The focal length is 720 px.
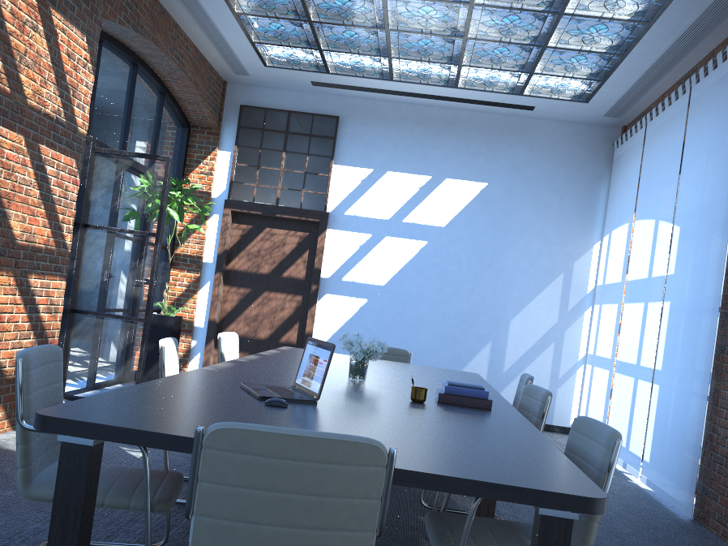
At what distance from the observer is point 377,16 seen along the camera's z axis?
22.7 feet

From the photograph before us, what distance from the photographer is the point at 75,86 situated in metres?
5.73

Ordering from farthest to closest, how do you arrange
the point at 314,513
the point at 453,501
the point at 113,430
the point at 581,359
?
the point at 581,359 → the point at 453,501 → the point at 113,430 → the point at 314,513

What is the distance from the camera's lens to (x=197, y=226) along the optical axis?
864 cm

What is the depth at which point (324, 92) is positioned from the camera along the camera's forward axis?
9.59 m

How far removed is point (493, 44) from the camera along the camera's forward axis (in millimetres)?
7192

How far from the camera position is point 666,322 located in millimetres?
6420

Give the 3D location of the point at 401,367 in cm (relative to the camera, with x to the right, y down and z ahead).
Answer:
(32, 80, 599)

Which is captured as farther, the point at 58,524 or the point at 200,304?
the point at 200,304

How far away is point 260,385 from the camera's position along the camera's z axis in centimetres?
347

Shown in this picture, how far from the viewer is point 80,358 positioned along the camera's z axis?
6.95 m

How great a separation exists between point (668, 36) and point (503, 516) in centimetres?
443

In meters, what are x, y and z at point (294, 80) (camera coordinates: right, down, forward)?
(-0.88, -2.44, 9.23)

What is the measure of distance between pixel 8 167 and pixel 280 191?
4777 millimetres

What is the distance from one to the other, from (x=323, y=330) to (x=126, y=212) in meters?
3.29

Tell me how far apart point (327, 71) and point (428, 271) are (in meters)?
2.79

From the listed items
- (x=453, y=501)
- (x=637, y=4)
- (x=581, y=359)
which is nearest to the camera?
(x=453, y=501)

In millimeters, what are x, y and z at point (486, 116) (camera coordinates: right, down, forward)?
(1590, -2035, 9442)

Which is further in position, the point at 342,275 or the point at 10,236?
the point at 342,275

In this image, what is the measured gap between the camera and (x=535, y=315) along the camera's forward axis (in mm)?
9254

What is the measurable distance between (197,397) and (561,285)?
23.2 ft

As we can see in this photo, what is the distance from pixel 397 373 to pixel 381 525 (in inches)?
134

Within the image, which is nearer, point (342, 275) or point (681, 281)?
point (681, 281)
